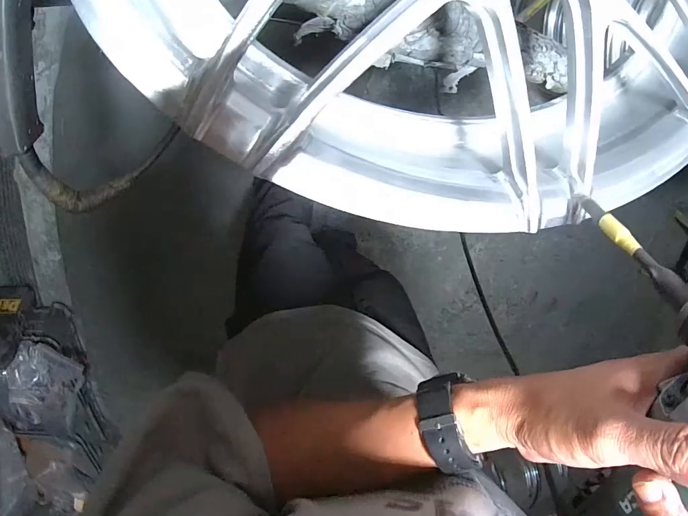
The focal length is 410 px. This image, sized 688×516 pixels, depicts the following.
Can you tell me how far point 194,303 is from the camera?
1.726ft

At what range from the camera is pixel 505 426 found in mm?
195

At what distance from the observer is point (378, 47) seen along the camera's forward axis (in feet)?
0.644

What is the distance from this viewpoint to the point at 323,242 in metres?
0.663

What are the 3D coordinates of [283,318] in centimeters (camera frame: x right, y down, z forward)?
(-7.5, 7.2, 49.8)

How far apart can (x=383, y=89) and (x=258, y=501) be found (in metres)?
0.997

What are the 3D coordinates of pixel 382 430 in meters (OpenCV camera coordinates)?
(0.019, 0.101, 0.227)

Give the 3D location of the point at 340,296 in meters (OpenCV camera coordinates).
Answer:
(-0.005, 0.053, 0.576)

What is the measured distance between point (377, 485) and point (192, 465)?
121 mm

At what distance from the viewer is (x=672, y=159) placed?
25.6 centimetres

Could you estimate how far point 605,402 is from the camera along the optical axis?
155mm

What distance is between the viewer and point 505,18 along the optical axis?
0.666ft

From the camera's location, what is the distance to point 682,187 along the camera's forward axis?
141.0cm

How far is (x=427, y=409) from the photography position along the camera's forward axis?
0.220 metres
